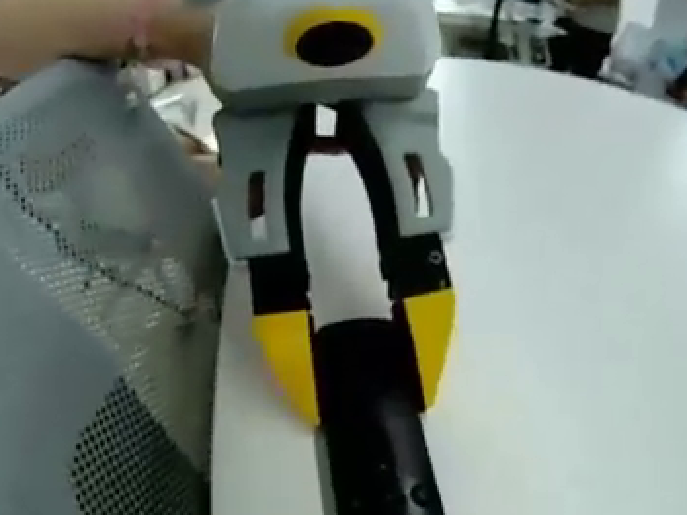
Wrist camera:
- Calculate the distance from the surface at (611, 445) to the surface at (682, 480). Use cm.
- 4.4 centimetres
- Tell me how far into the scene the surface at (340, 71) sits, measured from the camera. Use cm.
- 13.3 centimetres
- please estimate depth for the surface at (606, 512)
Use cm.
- 11.8 centimetres
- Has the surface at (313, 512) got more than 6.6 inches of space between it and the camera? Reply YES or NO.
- NO
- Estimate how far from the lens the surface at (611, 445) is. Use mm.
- 140 millimetres
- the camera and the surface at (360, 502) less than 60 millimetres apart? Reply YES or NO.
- NO
